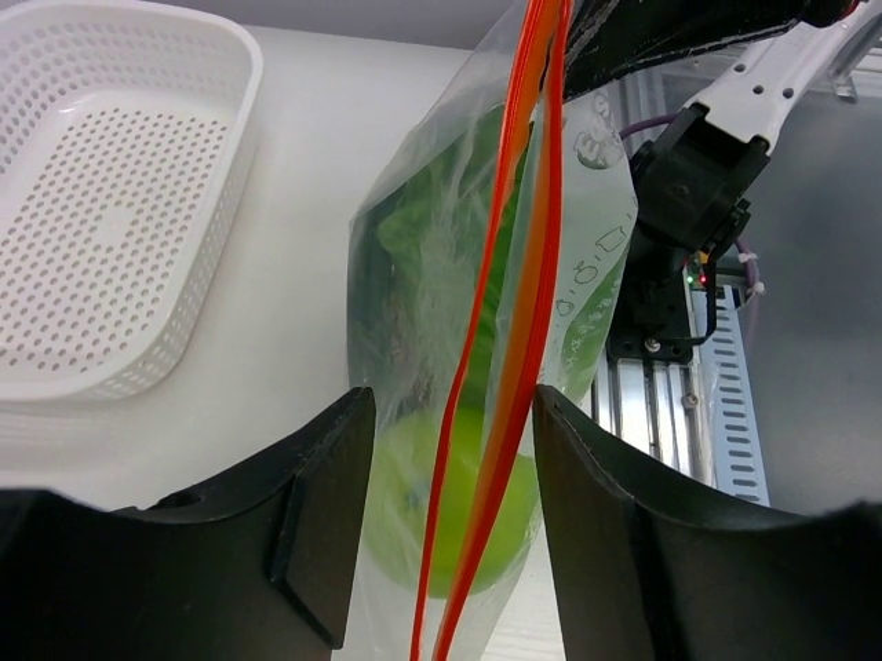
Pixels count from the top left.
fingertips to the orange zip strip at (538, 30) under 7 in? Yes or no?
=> Yes.
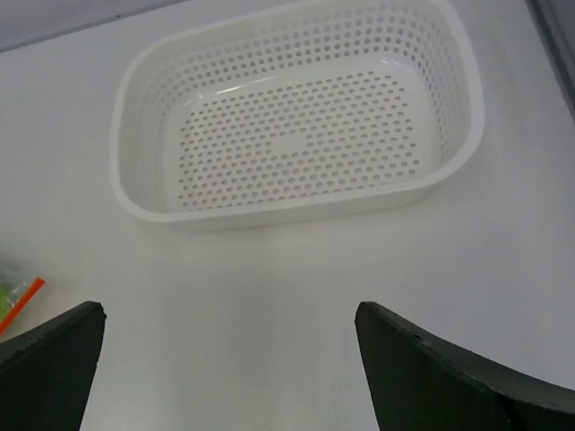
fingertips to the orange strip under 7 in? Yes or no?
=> No.
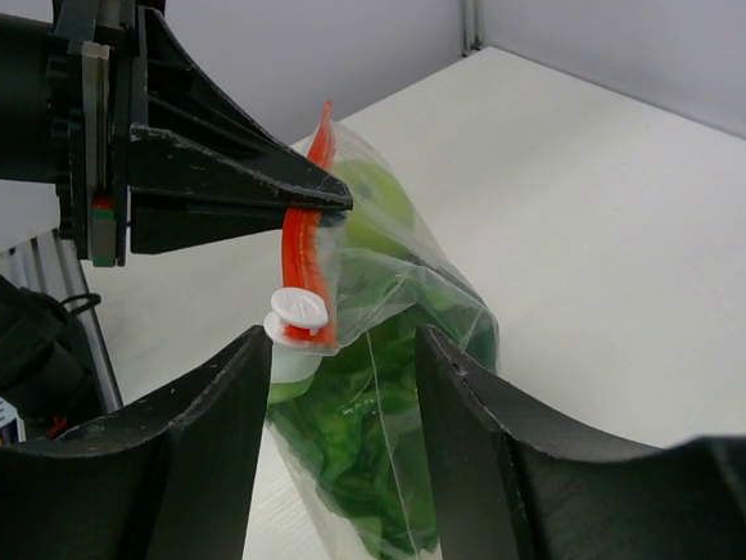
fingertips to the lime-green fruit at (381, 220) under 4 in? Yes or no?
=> Yes.
